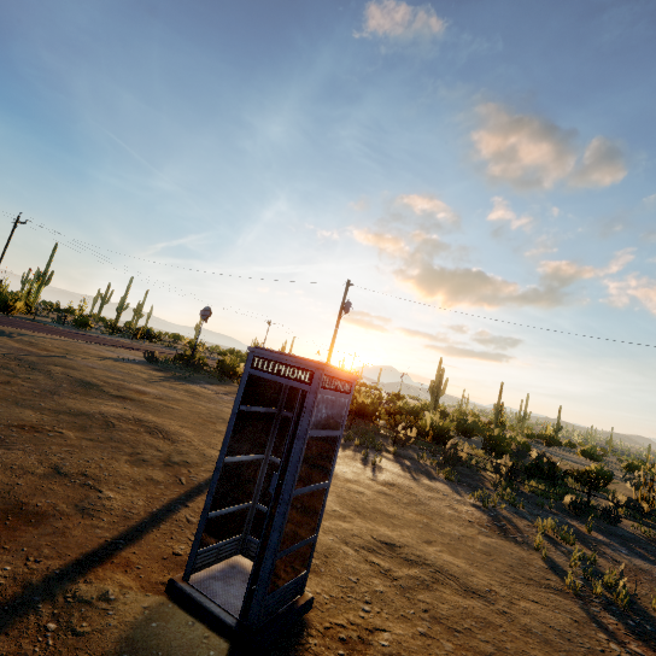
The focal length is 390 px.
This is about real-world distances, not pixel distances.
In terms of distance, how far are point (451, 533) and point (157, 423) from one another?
7867 mm

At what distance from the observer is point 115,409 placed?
10.8 metres

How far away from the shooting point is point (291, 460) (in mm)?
3961

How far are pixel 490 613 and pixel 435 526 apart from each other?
3327 mm

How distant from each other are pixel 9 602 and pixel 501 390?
79.4m

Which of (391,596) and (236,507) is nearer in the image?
(236,507)

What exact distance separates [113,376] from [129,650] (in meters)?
14.1

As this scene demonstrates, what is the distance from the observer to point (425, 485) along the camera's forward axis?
1280cm

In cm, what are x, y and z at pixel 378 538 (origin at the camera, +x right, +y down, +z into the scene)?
(90, 384, 730)

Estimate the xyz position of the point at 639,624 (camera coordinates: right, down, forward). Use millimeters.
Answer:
(5184, 4937, 6939)

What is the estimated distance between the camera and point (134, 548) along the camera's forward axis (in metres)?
4.78

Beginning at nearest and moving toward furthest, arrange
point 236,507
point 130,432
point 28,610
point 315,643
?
point 28,610 < point 315,643 < point 236,507 < point 130,432

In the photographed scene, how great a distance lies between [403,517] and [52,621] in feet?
23.6

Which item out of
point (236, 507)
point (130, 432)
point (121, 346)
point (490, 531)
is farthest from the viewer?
point (121, 346)

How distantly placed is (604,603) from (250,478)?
719cm

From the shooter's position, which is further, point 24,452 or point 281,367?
point 24,452

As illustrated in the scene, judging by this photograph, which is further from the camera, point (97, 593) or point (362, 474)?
point (362, 474)

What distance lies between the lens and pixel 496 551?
8.49 metres

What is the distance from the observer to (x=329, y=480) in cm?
470

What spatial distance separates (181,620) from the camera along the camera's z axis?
381 cm

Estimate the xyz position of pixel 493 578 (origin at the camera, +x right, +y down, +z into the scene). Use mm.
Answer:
(2874, 4363, 7100)

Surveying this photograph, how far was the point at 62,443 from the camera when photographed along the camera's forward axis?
7391 millimetres

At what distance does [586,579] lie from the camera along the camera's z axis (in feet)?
27.5
